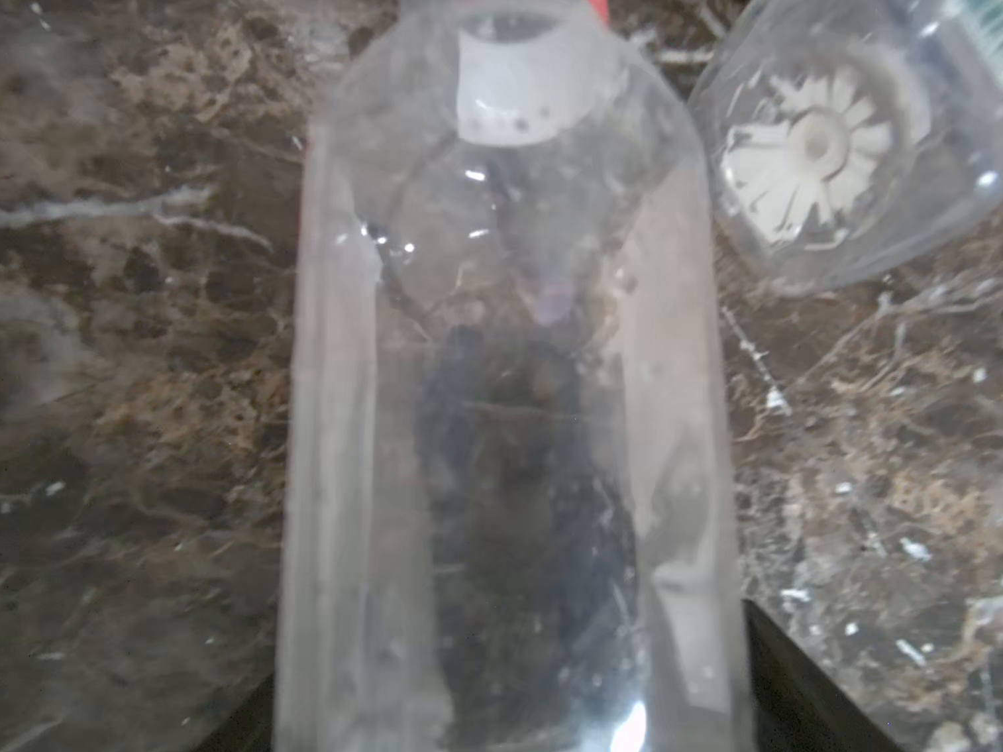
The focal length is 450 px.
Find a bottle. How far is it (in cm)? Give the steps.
Position in the image: (511, 620)
Edges: (293, 376), (721, 376)
Apparent size = 721 - 293 = 428 px
Real size: about 11.1 cm
Depth = focal length * real size / apparent size = 450 * 11.1 / 428 = 11.7 cm
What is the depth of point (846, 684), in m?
0.123
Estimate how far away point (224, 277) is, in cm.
10.5
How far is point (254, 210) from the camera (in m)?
0.108
